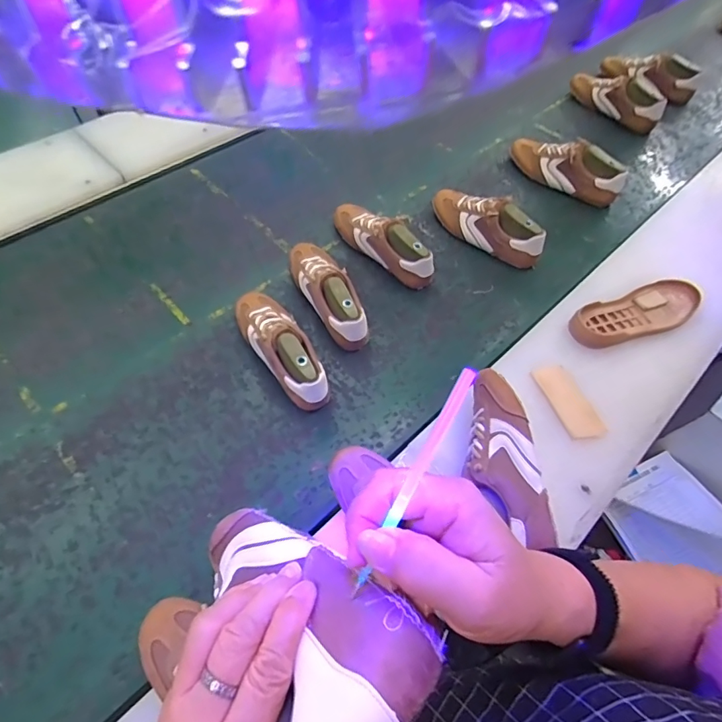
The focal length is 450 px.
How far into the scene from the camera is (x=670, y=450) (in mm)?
926

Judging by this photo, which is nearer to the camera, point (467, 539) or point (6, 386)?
point (467, 539)

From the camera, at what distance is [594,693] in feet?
0.76

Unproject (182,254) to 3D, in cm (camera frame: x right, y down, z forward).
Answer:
(-36.7, -21.8, 93.1)

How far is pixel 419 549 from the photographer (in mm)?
201

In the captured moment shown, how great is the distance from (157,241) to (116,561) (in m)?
0.63

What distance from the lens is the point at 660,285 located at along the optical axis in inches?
33.27

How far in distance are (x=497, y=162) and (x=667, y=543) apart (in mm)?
936

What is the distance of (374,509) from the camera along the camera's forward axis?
0.21m

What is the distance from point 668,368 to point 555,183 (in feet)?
1.83

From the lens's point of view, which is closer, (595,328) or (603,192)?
(595,328)

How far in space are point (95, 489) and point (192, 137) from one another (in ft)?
2.73

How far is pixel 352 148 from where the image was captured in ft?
3.71

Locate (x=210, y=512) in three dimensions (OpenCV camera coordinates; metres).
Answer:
(-0.212, 0.214, 0.639)

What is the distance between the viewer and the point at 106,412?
72.5cm

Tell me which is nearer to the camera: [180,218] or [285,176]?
[180,218]

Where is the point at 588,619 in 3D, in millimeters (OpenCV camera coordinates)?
(120, 137, 239)

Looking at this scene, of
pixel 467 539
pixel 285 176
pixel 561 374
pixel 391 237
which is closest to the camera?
pixel 467 539

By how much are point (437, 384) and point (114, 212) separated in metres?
0.78

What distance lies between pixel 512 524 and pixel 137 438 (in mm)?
554

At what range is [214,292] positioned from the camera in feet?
2.89

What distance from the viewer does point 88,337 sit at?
0.79 metres

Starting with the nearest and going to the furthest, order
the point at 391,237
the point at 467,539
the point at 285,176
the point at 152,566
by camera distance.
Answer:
the point at 467,539
the point at 152,566
the point at 391,237
the point at 285,176
